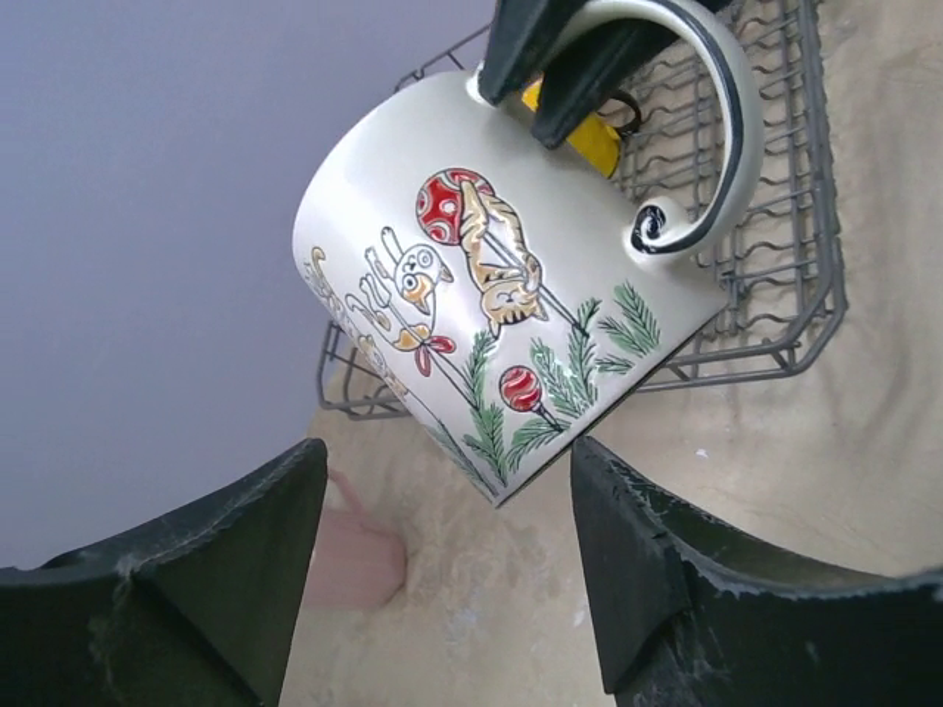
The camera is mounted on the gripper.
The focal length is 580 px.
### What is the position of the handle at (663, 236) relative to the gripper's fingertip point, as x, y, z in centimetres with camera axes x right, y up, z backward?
(5.7, 5.7, -0.2)

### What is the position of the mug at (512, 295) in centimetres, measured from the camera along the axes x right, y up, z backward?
(0.9, 1.6, -14.9)

